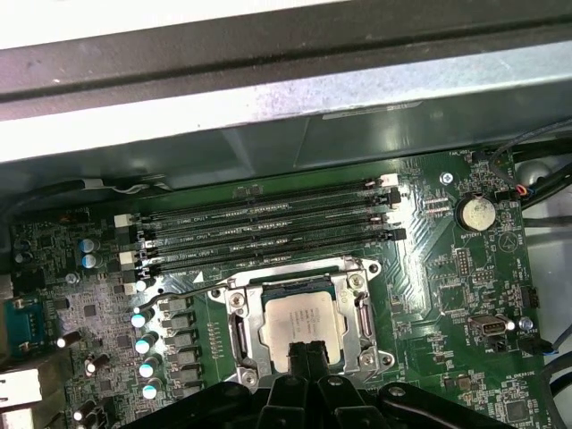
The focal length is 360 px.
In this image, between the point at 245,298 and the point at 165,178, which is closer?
the point at 165,178

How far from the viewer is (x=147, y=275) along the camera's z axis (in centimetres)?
19.7

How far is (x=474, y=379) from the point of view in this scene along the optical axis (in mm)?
215

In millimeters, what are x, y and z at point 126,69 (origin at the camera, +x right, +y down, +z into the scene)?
(-27, -25, 59)

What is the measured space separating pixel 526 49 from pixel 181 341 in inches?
7.92

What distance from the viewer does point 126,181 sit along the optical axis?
7.09 inches

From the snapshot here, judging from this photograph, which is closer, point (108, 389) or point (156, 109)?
point (156, 109)

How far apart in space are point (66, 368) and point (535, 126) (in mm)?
294

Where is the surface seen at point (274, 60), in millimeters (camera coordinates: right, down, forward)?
(-2, -28, 61)

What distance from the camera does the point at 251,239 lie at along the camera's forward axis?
0.209m

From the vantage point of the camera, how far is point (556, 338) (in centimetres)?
22.9

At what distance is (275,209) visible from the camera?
0.688 feet

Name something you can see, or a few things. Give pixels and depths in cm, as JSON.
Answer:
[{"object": "socket", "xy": [234, 332], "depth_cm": 20.6}, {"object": "cpu", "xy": [299, 321], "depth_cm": 20.3}]

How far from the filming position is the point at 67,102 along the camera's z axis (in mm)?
60

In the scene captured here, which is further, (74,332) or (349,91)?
(74,332)

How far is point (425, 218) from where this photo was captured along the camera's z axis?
0.214 m

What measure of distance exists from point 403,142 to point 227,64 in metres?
0.131

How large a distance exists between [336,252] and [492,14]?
0.160 metres
